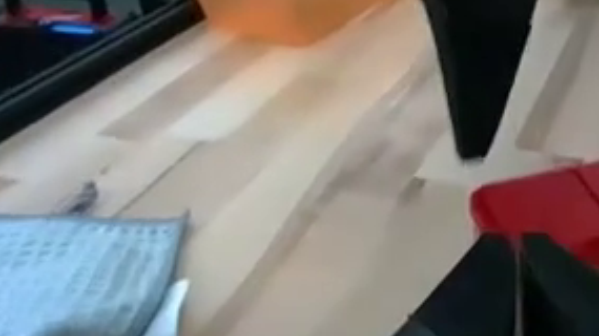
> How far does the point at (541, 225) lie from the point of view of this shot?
Depth: 21 centimeters.
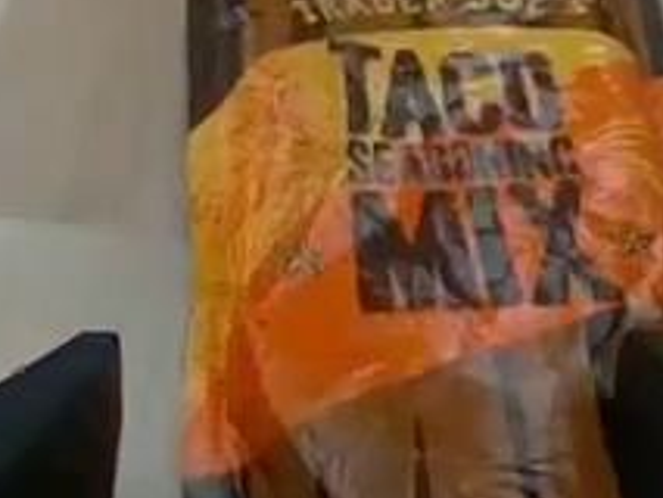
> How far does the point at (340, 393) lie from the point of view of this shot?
Depth: 12 centimeters.
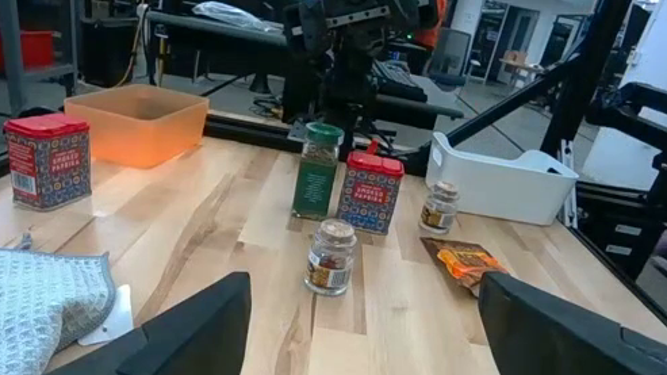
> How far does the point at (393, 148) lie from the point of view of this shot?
Depth: 80 centimeters.
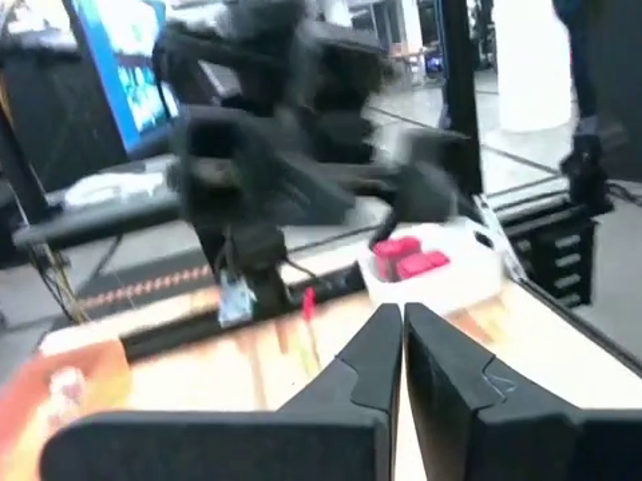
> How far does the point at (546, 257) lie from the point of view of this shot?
Depth: 76 centimeters.
